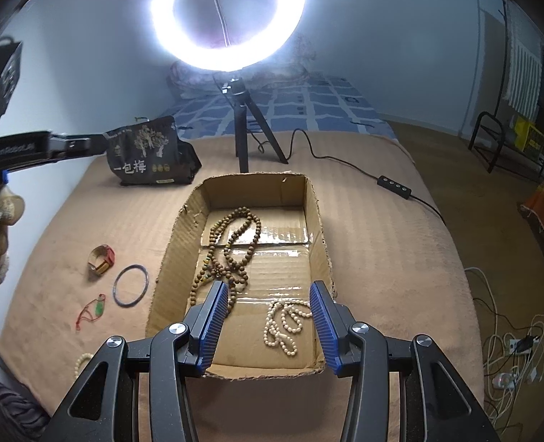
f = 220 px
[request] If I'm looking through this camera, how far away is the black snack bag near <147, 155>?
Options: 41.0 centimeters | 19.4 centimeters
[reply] 41.0 centimeters
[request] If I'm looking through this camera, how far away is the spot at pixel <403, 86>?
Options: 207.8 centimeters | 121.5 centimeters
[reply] 121.5 centimeters
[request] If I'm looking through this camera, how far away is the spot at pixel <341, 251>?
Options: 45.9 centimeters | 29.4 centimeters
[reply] 29.4 centimeters
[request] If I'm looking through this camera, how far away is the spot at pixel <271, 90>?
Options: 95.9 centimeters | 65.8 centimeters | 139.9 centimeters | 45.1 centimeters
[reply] 95.9 centimeters
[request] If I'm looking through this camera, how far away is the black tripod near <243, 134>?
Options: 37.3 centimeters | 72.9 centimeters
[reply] 37.3 centimeters
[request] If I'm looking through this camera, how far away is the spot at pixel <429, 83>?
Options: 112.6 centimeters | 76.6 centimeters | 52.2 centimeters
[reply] 112.6 centimeters
